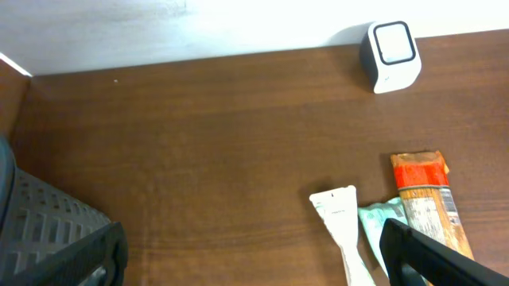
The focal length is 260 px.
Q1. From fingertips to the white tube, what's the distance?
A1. about 37.2 cm

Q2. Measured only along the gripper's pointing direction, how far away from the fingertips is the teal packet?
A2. about 26.5 cm

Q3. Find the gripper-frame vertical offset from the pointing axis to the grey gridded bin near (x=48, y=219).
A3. down 12.5 cm

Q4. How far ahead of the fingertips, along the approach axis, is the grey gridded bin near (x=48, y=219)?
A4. about 14.3 cm

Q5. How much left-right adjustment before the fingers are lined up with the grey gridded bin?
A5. left 22.5 cm

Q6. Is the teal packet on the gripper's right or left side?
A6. right

